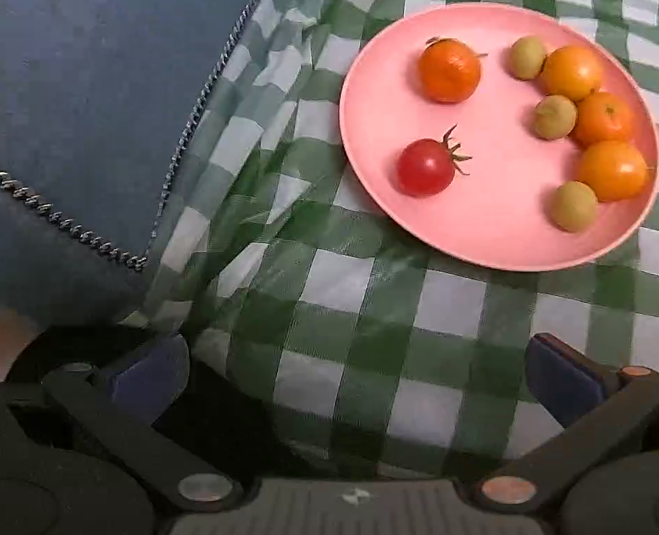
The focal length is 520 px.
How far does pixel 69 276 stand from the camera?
20.1cm

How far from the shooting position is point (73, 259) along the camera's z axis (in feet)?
0.658

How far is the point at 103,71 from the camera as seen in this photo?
20.5 cm

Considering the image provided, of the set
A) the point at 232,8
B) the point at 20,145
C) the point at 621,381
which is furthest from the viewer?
the point at 232,8

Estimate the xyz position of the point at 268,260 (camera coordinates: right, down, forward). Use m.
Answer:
(-0.033, -0.003, 0.278)

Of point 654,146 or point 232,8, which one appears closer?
point 654,146

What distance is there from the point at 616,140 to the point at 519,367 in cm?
14.3

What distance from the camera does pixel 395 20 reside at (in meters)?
0.334

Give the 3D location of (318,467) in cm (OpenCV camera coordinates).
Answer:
(-0.7, 10.7, 26.1)

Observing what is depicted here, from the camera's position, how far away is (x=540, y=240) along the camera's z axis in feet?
0.888

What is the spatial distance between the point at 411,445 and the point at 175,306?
5.44 inches

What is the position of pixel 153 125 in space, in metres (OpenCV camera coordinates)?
(-0.090, -0.070, 0.244)

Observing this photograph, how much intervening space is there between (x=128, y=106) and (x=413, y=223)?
0.158 meters

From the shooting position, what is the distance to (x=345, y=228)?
0.282 metres

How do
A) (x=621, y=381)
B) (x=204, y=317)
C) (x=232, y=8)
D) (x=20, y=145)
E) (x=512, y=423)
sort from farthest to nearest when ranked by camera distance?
(x=232, y=8) > (x=204, y=317) > (x=512, y=423) > (x=20, y=145) > (x=621, y=381)

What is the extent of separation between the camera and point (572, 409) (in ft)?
0.348

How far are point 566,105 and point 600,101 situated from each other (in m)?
0.023

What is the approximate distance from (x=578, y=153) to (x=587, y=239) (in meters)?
0.060

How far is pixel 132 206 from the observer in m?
0.234

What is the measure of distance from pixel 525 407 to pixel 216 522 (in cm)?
22.2

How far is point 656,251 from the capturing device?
0.864ft

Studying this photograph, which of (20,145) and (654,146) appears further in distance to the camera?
(654,146)

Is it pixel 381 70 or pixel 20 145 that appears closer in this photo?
pixel 20 145
